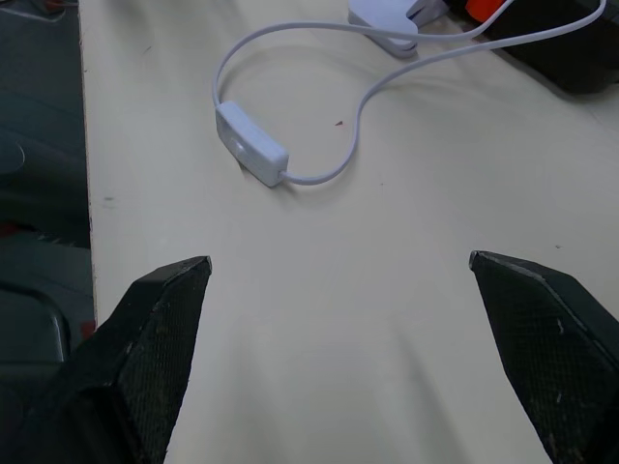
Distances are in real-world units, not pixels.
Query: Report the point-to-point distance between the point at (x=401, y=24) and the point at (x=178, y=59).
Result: approx 18 centimeters
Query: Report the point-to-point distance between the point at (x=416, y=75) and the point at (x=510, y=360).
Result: approx 28 centimeters
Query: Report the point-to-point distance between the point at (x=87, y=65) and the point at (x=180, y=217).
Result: approx 14 centimeters
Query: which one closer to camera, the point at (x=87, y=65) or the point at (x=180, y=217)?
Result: It looks like the point at (x=180, y=217) is nearer.
